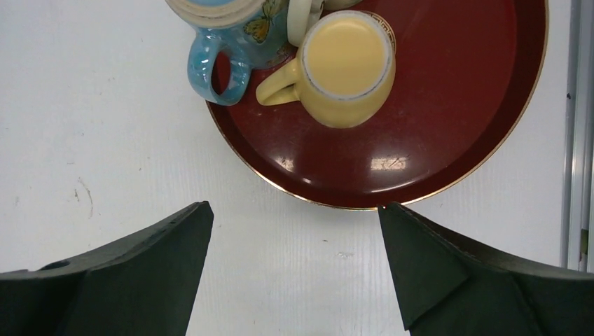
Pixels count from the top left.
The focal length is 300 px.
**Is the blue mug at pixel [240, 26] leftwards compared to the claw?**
yep

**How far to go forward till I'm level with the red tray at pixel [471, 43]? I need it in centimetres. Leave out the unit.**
18.3

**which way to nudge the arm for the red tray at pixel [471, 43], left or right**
right

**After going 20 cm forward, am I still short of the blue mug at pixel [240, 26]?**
nope

